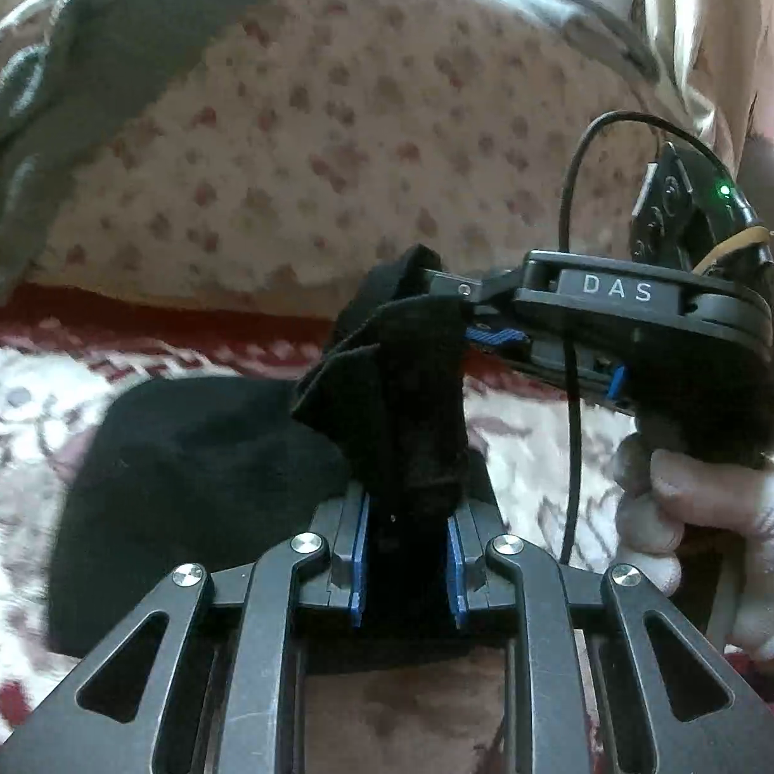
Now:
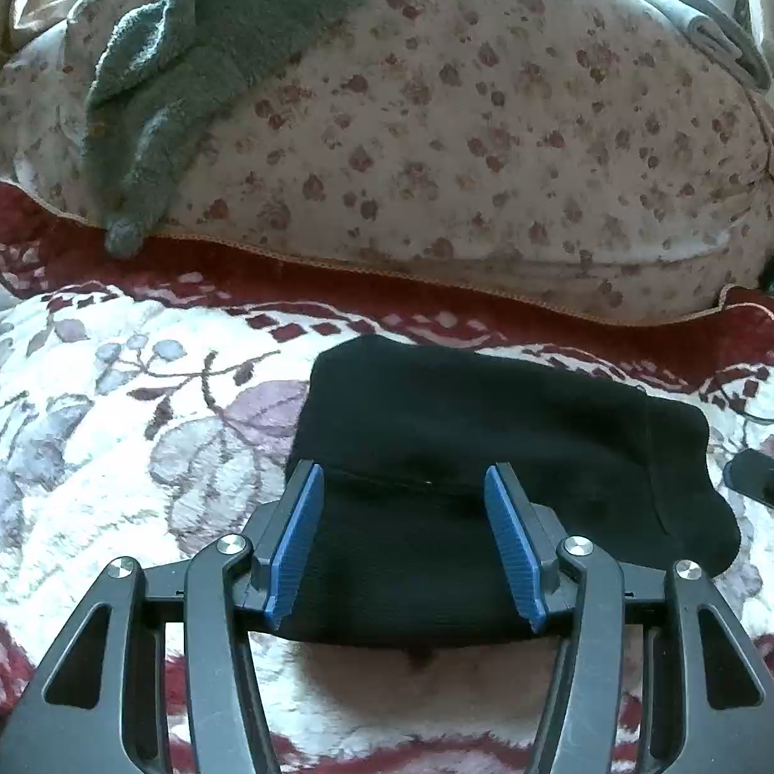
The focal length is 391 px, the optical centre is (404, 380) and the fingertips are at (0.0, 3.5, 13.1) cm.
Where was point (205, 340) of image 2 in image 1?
[49, 386]
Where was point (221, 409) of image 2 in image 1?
[50, 452]
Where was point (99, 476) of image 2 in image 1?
out of view
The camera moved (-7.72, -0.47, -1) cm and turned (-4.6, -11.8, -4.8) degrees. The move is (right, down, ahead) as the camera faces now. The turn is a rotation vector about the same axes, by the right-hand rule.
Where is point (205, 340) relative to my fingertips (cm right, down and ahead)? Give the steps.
Match in image 1: (49, 386)
Lens distortion: too large to triangulate
Depth ≈ 27.9 cm
Right of the camera ≈ -15.7 cm
Down from the camera ≈ -3.2 cm
From the fingertips = (right, down, depth) − fingertips = (-15.7, -3.2, 27.9) − (0.0, 3.5, 13.1) = (-15.7, -6.7, 14.8) cm
Is that point where the fingertips would close? no
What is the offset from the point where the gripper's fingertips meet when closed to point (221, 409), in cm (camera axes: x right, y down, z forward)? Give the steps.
Match in image 1: (50, 452)
Lens distortion: too large to triangulate
Depth ≈ 23.1 cm
Right of the camera ≈ -11.7 cm
Down from the camera ≈ 1.9 cm
From the fingertips = (right, down, depth) − fingertips = (-11.7, 1.9, 23.1) − (0.0, 3.5, 13.1) = (-11.7, -1.6, 10.0) cm
Is that point where the fingertips would close? no
